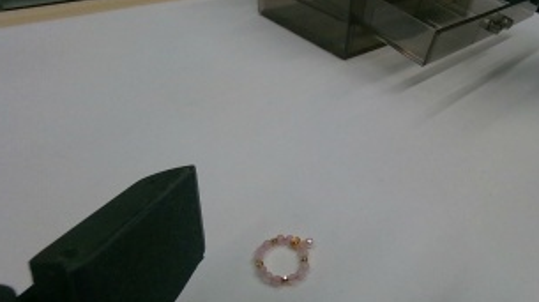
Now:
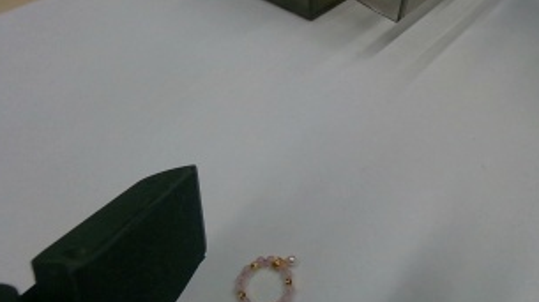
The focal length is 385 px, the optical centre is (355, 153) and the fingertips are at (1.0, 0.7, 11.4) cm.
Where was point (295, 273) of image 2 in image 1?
[311, 254]
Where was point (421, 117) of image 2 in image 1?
[438, 146]
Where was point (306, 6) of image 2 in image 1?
[342, 47]
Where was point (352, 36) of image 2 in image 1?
[381, 76]
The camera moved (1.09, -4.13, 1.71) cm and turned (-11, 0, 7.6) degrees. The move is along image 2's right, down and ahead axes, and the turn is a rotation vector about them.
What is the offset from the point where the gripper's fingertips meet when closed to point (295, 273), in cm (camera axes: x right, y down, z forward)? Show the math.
Match in image 1: (311, 254)
Lens distortion: small
With the camera's turn undone = (311, 254) rotated by (11, 0, -7.6) degrees = (321, 183)
Disparity in y = 183 - 273 = -90 px
Pixels from centre = 183 - 153 = 30 px
Depth = (focal length × move down - pixels from centre × move ahead) / disparity = (385 × (-4.13) - 30 × 1.71) / (-90) = (-1590.05 - 51.3) / (-90) = -1641.35 / (-90) = 18.2 cm
Right of the camera = (x - centre x) × depth / focal length = (295 - 355) × 18.2 / 385 = -2.8 cm
Down from the camera = (y - centre y) × depth / focal length = (273 - 153) × 18.2 / 385 = 5.7 cm
From the fingertips = (right, down, depth) - fingertips = (-2.8, 5.7, 18.2) - (1.0, 0.7, 11.4) = (-3.8, 5.0, 6.8) cm
Between the fingers? no
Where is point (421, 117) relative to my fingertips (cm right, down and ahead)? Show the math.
Match in image 1: (438, 146)
Lens distortion: small
With the camera's turn undone = (438, 146) rotated by (11, 0, -7.6) degrees = (433, 60)
Disparity in y = 60 - 117 = -57 px
Pixels from centre = 60 - 153 = -93 px
Depth = (focal length × move down - pixels from centre × move ahead) / disparity = (385 × (-4.13) - (-93) × 1.71) / (-57) = (-1590.05 - (-159.03)) / (-57) = -1431.02 / (-57) = 25.1 cm
Right of the camera = (x - centre x) × depth / focal length = (421 - 355) × 25.1 / 385 = 4.3 cm
Down from the camera = (y - centre y) × depth / focal length = (117 - 153) × 25.1 / 385 = -2.3 cm
From the fingertips = (right, down, depth) - fingertips = (4.3, -2.3, 25.1) - (1.0, 0.7, 11.4) = (3.3, -3.0, 13.7) cm
Between the fingers? no
